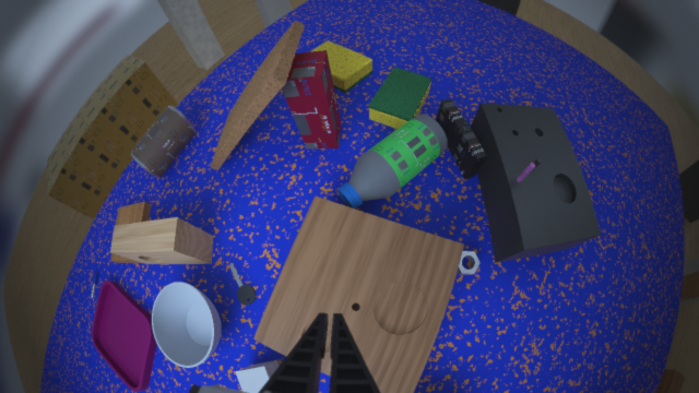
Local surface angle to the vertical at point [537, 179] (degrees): 90°
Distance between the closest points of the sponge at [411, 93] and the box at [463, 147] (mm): 28 millimetres
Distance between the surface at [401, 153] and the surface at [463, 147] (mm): 87 millimetres
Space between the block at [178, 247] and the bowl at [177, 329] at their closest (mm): 31 millimetres
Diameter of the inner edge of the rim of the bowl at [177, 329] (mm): 98 millimetres
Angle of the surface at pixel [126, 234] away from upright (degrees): 90°
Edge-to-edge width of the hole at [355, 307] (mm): 8 millimetres
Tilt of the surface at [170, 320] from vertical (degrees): 27°
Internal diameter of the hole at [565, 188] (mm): 38 millimetres
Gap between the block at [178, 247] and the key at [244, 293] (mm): 32 millimetres
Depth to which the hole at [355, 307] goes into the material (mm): 13 millimetres
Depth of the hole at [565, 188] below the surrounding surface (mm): 9 millimetres
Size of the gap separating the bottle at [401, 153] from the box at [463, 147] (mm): 17 millimetres
